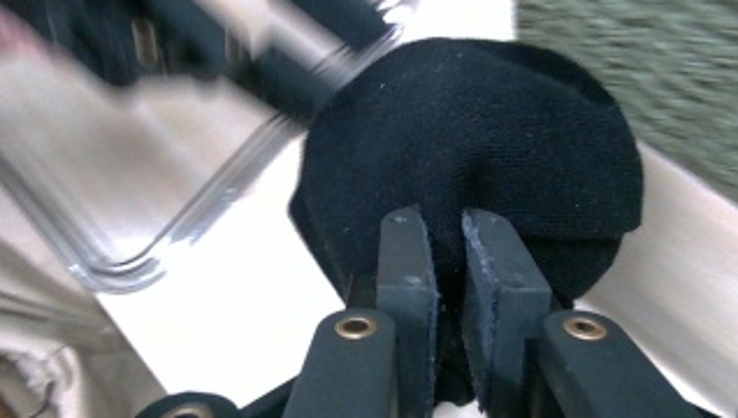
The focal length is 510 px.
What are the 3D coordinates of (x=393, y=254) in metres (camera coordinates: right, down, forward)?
(0.004, 0.008, 0.085)

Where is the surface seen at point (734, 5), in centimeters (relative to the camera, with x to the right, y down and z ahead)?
(8.1, -4.5, 10.7)

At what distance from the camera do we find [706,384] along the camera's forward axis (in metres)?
0.15

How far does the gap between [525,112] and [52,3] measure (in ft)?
0.39

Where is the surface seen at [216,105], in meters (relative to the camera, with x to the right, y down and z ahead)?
(-0.068, -0.046, 0.231)

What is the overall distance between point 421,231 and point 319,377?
0.04m

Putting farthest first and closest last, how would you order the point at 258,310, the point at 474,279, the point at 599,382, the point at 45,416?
the point at 45,416, the point at 258,310, the point at 474,279, the point at 599,382

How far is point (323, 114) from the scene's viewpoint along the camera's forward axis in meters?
0.14

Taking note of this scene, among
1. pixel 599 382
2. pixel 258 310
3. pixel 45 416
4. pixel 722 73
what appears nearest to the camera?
pixel 599 382

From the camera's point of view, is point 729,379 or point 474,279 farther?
point 729,379

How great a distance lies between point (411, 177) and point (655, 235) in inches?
4.37

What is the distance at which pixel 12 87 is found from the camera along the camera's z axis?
266 millimetres

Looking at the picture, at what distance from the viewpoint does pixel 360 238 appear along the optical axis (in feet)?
0.37

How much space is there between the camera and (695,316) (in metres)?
0.16

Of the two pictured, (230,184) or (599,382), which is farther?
(230,184)

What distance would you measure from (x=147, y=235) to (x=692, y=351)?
0.21 metres

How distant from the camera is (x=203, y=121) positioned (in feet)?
0.76

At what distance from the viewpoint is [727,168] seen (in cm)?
15.3

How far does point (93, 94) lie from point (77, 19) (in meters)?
0.13

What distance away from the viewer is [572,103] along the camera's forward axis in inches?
4.45

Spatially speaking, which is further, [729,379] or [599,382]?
[729,379]

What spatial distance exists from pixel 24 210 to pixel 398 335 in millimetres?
229

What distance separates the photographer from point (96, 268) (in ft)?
0.71
